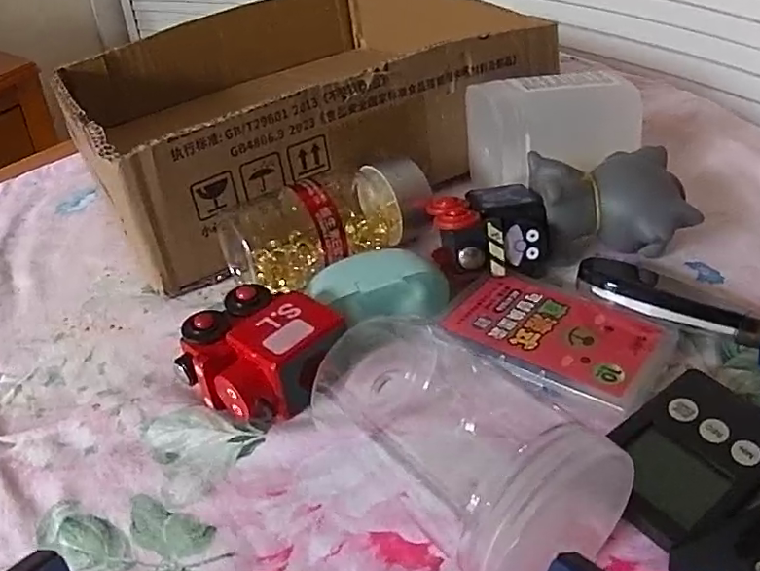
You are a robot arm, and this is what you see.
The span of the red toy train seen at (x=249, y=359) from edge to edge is 5.3 cm.
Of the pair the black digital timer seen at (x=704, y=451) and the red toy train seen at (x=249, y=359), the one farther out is the red toy train.
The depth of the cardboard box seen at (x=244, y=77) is 52.5 cm.
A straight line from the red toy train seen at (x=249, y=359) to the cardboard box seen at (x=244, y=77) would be 35.5 cm long.
